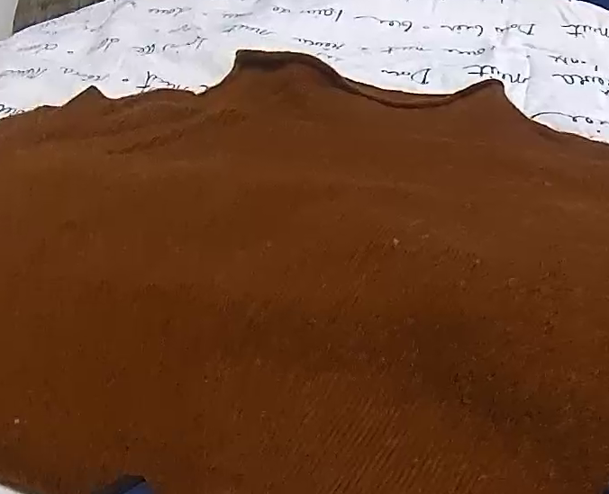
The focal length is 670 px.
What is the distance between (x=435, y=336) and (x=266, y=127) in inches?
6.95

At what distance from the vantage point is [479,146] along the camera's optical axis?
29.3 centimetres

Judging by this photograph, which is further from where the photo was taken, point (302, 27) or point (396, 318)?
point (302, 27)

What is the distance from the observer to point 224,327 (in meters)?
0.179

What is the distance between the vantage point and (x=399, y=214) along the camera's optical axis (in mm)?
220

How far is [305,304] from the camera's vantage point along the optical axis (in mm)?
185

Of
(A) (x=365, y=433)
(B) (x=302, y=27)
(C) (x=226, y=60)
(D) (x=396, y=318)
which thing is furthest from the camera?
(B) (x=302, y=27)

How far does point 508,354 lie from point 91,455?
0.103 meters

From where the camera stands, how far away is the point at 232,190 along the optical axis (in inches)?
9.98

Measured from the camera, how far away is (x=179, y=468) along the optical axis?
0.467 ft

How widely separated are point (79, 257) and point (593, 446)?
16.5 cm

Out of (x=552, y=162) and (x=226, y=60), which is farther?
(x=226, y=60)

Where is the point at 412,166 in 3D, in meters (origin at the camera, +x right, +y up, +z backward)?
(0.044, 0.034, -0.273)

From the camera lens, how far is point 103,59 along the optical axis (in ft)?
1.557

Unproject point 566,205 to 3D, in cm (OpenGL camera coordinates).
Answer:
(9.5, 1.7, -23.1)

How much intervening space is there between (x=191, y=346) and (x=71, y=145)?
0.179m

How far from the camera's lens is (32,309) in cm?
19.1

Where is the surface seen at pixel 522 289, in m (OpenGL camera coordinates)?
(0.058, -0.011, -0.171)

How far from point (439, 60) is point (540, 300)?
11.93 inches

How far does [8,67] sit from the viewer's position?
49.1cm

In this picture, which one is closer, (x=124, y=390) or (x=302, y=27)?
(x=124, y=390)

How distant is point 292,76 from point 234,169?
0.121 metres

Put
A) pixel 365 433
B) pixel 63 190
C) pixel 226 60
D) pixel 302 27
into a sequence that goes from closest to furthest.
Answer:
pixel 365 433 → pixel 63 190 → pixel 226 60 → pixel 302 27
